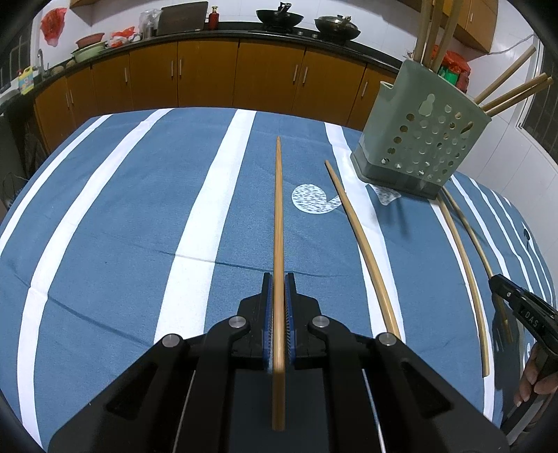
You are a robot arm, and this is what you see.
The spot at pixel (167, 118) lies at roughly 9.9 inches from the camera.
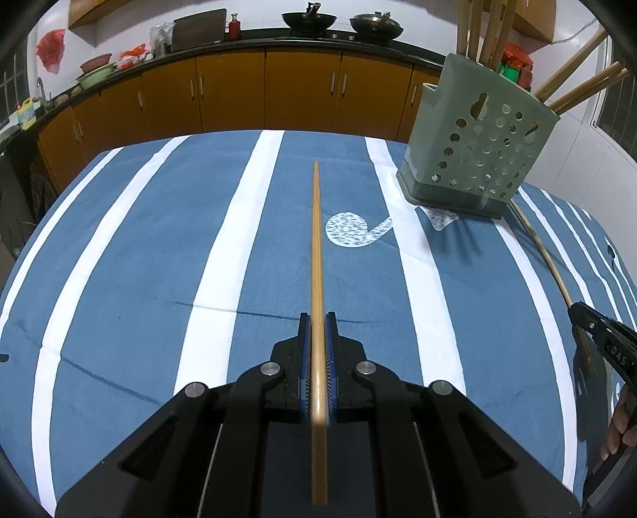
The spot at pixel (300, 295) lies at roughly 5.8 inches from the camera.
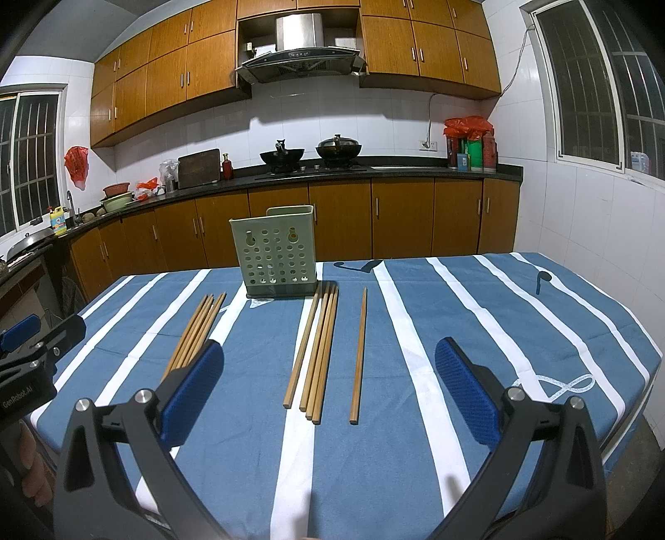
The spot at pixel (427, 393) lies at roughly 9.3 inches from the camera.
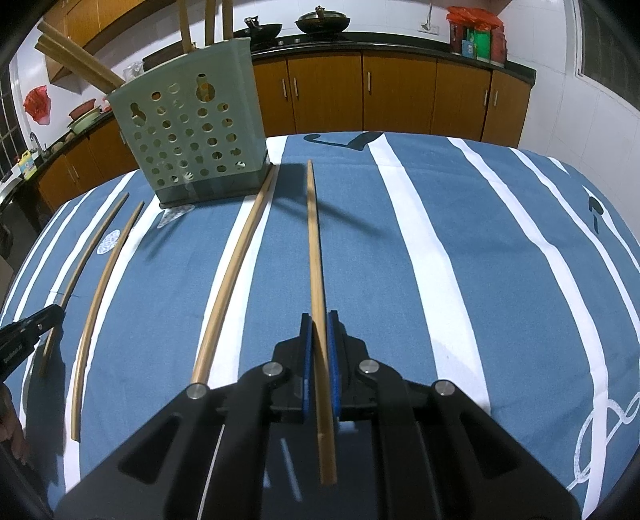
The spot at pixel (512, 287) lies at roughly 5.4 inches from the camera.
